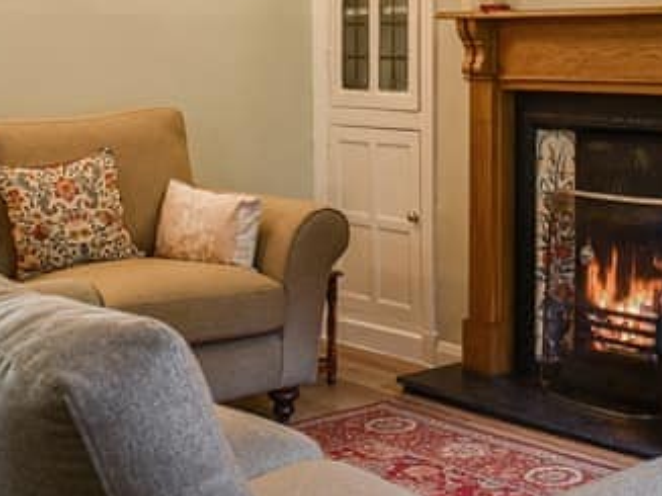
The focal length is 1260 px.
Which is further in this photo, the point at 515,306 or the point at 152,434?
the point at 515,306

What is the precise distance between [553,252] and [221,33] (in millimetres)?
1770

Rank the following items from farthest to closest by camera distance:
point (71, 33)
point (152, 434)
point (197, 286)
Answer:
1. point (71, 33)
2. point (197, 286)
3. point (152, 434)

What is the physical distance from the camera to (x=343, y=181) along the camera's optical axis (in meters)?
5.56

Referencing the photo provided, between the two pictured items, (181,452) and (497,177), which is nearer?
(181,452)

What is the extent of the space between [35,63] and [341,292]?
166cm

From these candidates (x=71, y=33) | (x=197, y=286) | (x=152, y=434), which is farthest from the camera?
(x=71, y=33)

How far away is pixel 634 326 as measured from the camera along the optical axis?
4.31 metres

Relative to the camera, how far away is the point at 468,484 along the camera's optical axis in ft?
12.2

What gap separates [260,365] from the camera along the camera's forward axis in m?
4.35

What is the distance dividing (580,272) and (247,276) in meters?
1.20

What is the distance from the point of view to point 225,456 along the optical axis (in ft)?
4.13

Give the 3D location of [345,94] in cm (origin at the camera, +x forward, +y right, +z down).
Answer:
(550, 6, -67)

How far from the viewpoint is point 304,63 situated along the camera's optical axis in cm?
563

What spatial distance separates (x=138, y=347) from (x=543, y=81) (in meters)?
3.47

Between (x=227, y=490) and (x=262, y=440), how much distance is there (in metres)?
1.34

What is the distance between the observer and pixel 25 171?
442 cm

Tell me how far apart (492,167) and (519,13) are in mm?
588

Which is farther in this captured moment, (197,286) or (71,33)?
(71,33)

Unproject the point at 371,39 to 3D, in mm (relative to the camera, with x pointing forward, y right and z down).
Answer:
(5354, 174, -892)

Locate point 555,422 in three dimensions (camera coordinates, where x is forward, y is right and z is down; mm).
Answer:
(4150, 746, 578)

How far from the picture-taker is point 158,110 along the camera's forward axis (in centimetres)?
497

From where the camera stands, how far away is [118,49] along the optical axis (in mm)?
5108
